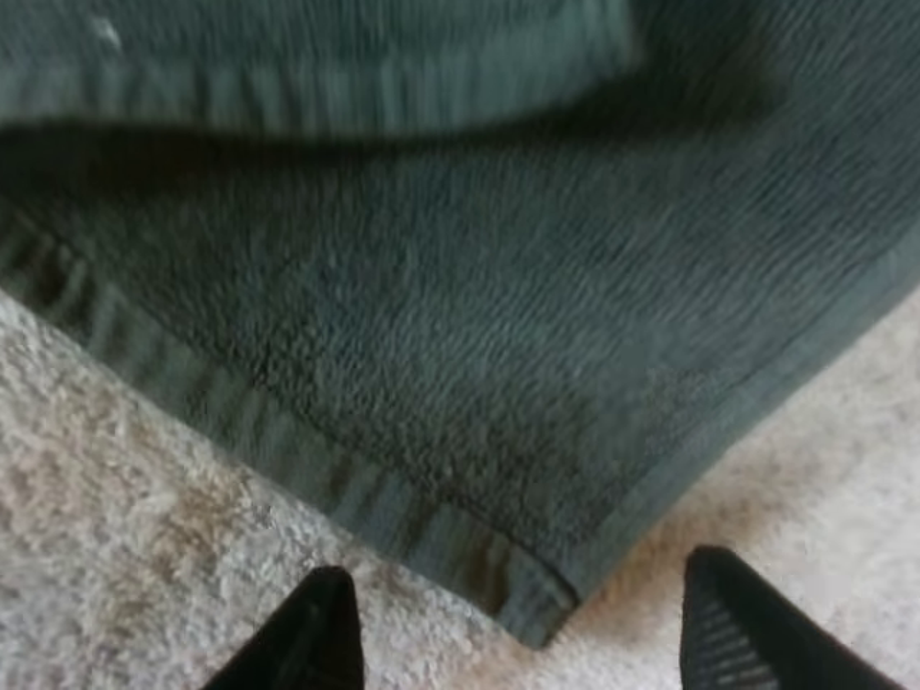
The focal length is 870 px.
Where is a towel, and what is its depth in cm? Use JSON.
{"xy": [433, 331], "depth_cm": 15.8}
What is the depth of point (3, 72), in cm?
14.9
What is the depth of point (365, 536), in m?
0.162
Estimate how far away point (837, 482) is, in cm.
16.7
